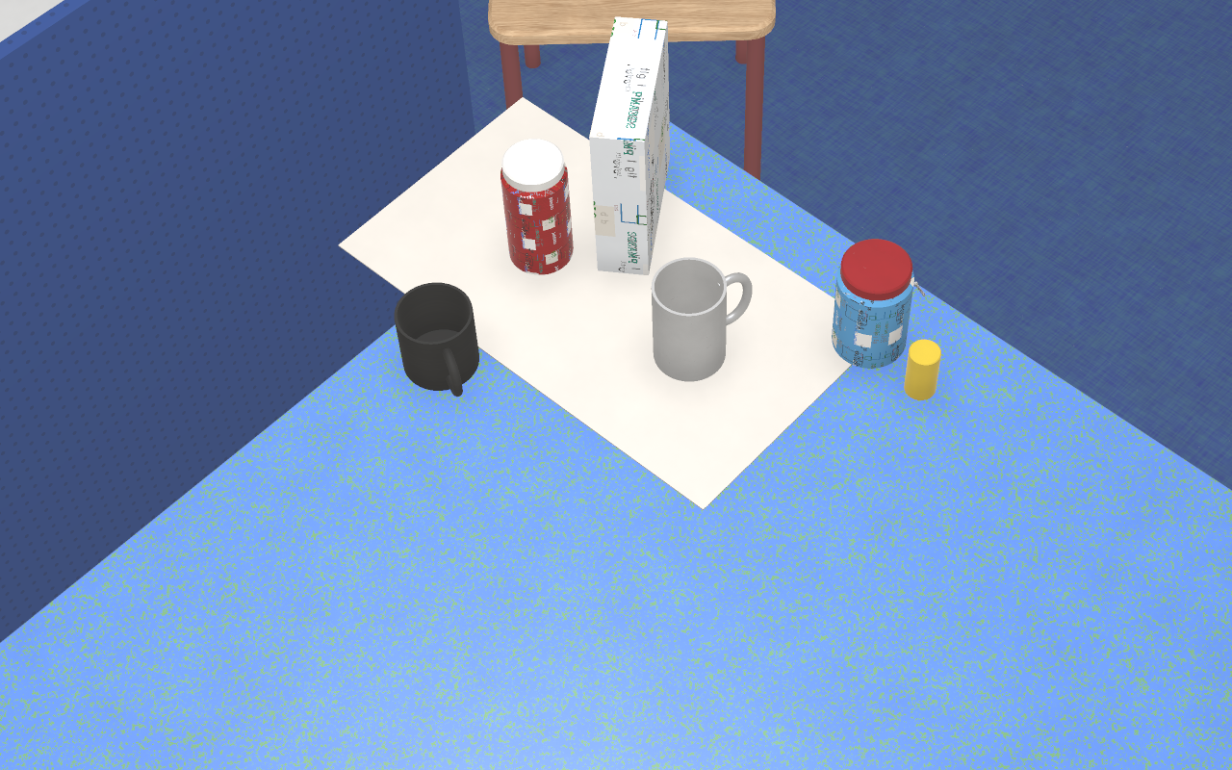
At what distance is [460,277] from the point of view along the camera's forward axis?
2.241 m

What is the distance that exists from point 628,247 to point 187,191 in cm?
54.3

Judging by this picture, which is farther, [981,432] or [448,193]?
[448,193]

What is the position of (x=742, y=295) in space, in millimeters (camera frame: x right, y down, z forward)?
(131, -93, 2145)

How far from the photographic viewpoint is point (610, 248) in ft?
7.237

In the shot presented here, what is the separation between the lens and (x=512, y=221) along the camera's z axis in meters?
2.177

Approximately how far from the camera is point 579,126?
3.647 meters

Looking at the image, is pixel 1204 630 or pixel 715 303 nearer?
pixel 1204 630

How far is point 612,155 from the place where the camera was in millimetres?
2087

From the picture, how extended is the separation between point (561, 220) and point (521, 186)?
2.94 inches

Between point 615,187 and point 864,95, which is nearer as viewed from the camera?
point 615,187

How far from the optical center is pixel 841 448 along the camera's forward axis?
6.871 ft

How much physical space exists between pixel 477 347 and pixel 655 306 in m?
0.204

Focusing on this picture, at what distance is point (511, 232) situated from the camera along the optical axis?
219.6 cm

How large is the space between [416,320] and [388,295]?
2.186 ft

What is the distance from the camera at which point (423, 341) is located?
2.186m

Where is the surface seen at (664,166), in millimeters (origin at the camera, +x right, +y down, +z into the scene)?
(54, -241, 2284)
